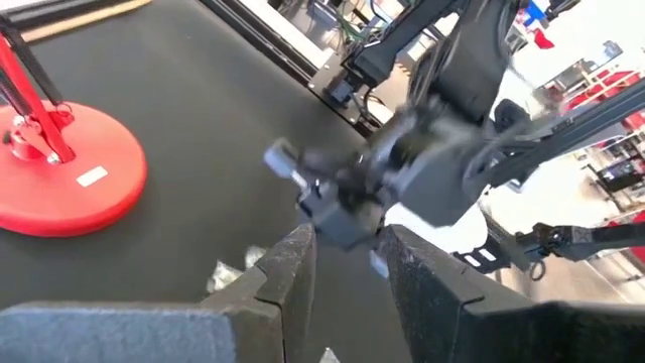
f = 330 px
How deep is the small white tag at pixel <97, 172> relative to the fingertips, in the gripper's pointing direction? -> about 21.4 centimetres
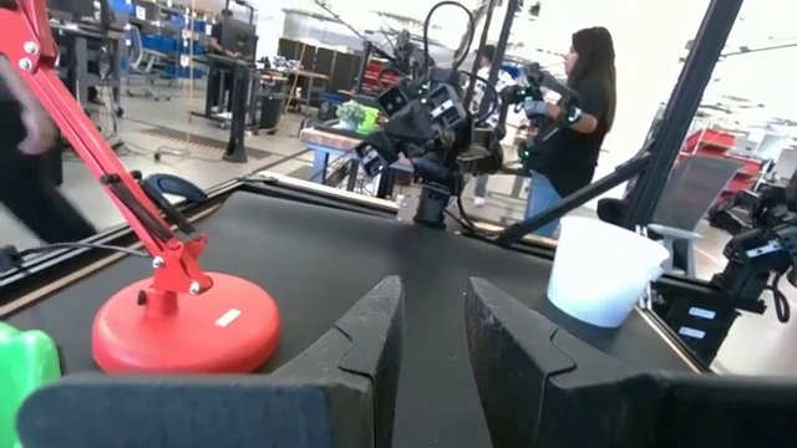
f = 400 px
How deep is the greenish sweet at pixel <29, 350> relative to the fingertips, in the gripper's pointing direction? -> about 1.4 centimetres
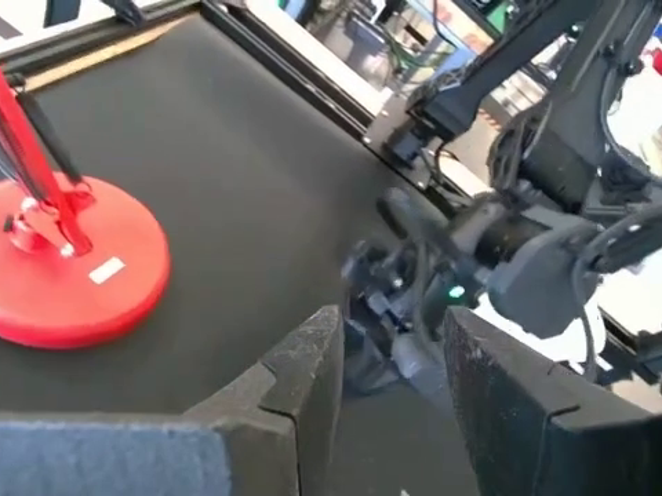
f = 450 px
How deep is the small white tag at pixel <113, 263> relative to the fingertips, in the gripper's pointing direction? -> about 23.0 centimetres
